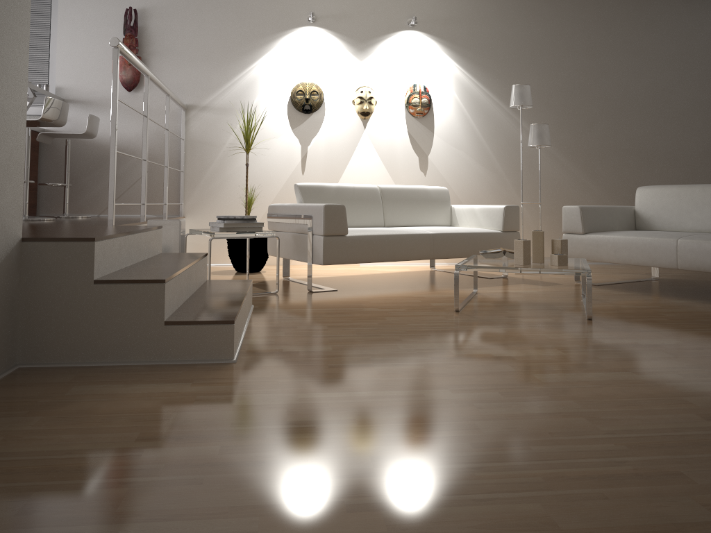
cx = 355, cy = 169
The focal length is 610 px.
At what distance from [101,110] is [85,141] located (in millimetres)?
318

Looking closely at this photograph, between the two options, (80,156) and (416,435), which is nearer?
(416,435)

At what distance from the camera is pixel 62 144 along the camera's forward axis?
5548 millimetres

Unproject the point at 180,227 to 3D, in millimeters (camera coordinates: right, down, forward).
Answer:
(-1030, 346, 3585)

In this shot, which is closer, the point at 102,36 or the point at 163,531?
the point at 163,531

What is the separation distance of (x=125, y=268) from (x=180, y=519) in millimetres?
1589

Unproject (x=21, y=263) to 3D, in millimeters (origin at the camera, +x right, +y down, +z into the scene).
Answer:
(-1184, 334, 2158)

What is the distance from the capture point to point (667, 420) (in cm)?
165

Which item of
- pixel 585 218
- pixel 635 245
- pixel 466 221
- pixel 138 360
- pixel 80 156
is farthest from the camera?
pixel 80 156

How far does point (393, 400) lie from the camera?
1804 mm

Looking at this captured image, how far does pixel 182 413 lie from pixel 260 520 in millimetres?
634

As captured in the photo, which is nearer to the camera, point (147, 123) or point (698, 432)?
point (698, 432)

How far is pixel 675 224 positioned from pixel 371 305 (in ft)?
8.01

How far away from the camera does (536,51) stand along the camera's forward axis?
611cm

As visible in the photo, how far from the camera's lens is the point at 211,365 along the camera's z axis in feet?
7.13

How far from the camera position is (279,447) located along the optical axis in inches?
57.0

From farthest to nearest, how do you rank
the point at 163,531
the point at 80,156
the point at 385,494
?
the point at 80,156 > the point at 385,494 > the point at 163,531

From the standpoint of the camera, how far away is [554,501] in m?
1.19

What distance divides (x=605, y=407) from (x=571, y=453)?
0.40 m

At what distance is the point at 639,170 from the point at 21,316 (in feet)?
18.8

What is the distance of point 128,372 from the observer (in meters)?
2.08

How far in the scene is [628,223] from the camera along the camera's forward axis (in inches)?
183

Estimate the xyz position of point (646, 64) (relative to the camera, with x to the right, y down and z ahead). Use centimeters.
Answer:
(299, -108, 624)
